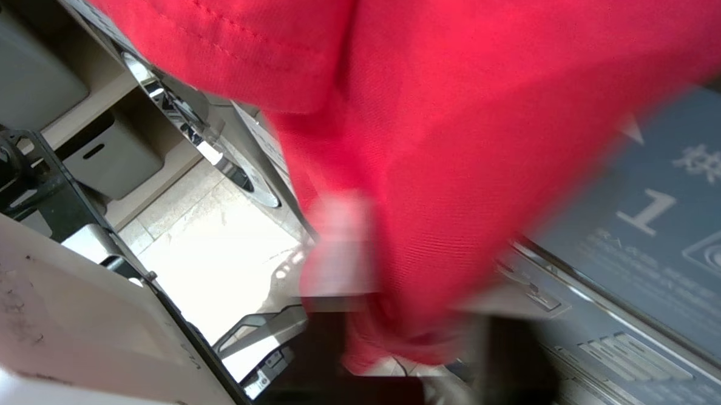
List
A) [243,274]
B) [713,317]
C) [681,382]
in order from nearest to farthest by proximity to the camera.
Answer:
[713,317]
[681,382]
[243,274]

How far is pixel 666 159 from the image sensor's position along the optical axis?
0.078m

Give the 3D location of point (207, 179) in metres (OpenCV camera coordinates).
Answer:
(-0.576, -0.089, 1.500)

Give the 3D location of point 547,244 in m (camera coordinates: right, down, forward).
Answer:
(0.066, 0.015, 0.138)

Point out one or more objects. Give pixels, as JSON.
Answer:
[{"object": "pink garment", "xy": [437, 165]}]

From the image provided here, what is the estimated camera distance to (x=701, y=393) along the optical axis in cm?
14.8

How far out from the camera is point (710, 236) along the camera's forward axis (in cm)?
8.6

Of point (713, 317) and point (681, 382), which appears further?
point (681, 382)

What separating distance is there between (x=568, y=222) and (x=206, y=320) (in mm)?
1378

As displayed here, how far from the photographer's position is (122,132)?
1290 millimetres

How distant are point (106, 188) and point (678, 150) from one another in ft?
5.293

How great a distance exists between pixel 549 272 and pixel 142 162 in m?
1.526

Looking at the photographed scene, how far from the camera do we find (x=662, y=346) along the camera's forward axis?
5.52 inches

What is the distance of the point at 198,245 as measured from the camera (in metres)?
1.416

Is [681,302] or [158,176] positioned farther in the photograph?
[158,176]

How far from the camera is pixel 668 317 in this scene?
122mm

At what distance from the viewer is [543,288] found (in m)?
0.171
